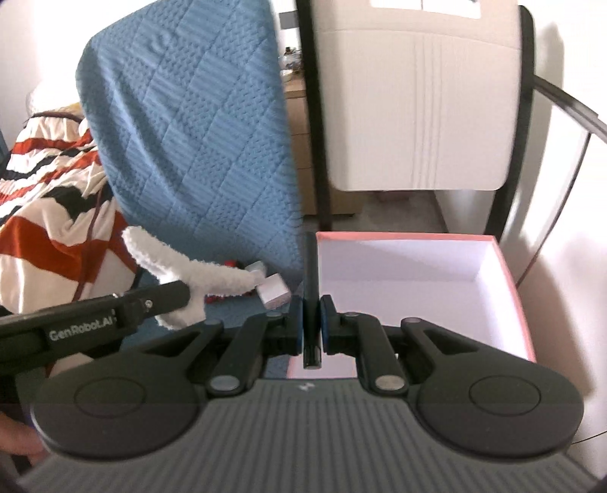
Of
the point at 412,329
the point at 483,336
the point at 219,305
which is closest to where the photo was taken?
the point at 412,329

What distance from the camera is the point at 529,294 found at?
0.40 m

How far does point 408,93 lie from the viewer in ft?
0.94

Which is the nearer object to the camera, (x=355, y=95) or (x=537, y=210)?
(x=355, y=95)

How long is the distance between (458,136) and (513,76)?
0.12 m

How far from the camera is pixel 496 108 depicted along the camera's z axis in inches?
10.84

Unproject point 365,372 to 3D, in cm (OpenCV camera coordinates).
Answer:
(1.4, 3.2, 6.1)

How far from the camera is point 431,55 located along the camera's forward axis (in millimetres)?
250

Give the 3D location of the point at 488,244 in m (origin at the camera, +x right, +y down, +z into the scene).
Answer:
(0.284, 0.013, 0.375)

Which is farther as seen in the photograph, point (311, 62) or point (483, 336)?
point (483, 336)

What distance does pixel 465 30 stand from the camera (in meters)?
0.22

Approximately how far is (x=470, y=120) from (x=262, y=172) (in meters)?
0.28

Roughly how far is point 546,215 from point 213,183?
1.771 ft

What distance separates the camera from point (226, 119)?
0.32 meters

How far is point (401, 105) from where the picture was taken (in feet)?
0.98

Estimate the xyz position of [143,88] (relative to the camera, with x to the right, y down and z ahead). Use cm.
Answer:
(-21.1, -19.3, 28.6)

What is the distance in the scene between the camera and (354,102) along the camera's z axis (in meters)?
0.30

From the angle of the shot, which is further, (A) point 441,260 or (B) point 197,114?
(A) point 441,260

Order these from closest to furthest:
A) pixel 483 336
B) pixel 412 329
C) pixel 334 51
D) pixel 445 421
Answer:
pixel 445 421 < pixel 412 329 < pixel 334 51 < pixel 483 336

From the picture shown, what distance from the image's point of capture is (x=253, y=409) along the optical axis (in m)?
0.05

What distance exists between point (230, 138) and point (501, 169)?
1.254 feet

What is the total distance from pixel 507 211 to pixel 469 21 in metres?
0.30

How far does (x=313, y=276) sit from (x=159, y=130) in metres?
0.33
